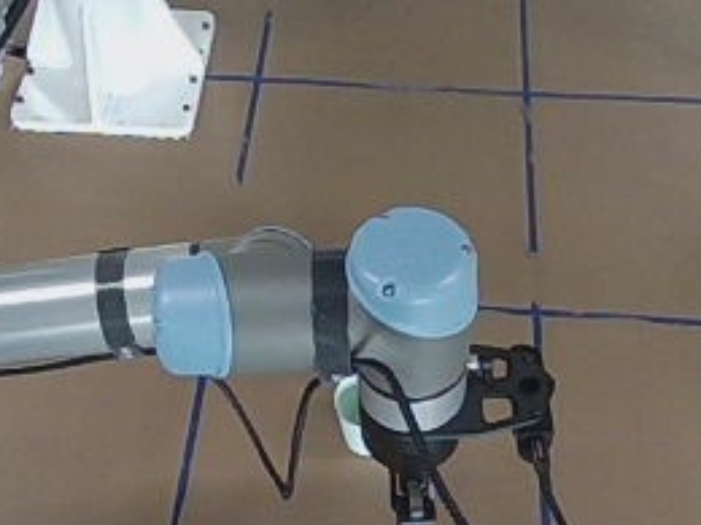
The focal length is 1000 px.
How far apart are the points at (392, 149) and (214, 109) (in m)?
0.27
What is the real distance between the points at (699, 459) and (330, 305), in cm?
69.6
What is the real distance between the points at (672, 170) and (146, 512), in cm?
84.2
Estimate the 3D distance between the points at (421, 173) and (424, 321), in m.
0.83
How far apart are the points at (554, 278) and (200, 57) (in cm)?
62.7
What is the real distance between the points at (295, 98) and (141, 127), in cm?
22.5
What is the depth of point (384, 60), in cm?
150.6
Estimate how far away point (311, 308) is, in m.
0.58
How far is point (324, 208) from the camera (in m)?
1.33
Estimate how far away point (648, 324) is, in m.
1.23
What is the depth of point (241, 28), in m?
1.55
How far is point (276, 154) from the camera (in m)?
1.39
